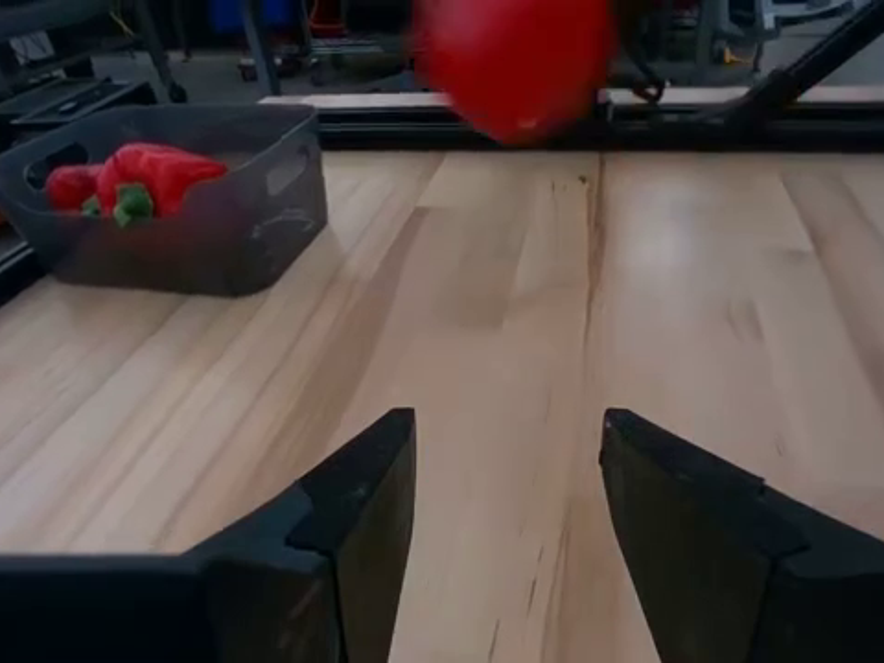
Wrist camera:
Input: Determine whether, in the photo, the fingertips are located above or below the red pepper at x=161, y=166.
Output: below
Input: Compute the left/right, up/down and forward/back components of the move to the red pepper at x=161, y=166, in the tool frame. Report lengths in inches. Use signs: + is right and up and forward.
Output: (-7.7, 1.2, 11.0)
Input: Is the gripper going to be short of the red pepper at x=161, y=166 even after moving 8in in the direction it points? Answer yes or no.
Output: yes
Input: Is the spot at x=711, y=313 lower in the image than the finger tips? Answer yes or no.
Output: no
